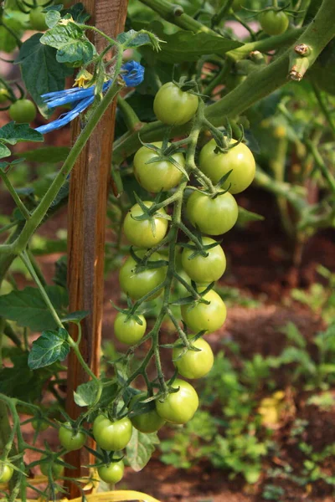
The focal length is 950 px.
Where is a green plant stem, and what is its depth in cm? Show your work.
Location: (67, 163)
Edges: (17, 252), (121, 51)
Apparent size = √((121 - 17)² + (252 - 51)²) = 226 px
Actual size ≈ 12.3 cm
Depth = focal length × actual size / apparent size = 950 × 12.3 / 226 = 51.7 cm
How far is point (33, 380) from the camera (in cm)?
69.3
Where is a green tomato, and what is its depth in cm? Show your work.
Location: (228, 164)
Edges: (200, 153), (254, 176)
Apparent size = √((254 - 200)² + (176 - 153)²) = 59 px
Actual size ≈ 3.3 cm
Depth = focal length × actual size / apparent size = 950 × 3.3 / 59 = 53.1 cm
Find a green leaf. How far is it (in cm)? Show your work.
Location: (190, 44)
Edges: (162, 43), (240, 46)
Apparent size = √((240 - 162)² + (46 - 43)²) = 78 px
Actual size ≈ 4.9 cm
Depth = focal length × actual size / apparent size = 950 × 4.9 / 78 = 59.7 cm
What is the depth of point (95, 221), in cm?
60.7
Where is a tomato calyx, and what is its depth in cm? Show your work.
Location: (166, 153)
Edges: (138, 137), (188, 176)
Apparent size = √((188 - 138)² + (176 - 137)²) = 63 px
Actual size ≈ 3.6 cm
Depth = focal length × actual size / apparent size = 950 × 3.6 / 63 = 54.3 cm
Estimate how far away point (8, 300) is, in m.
0.640
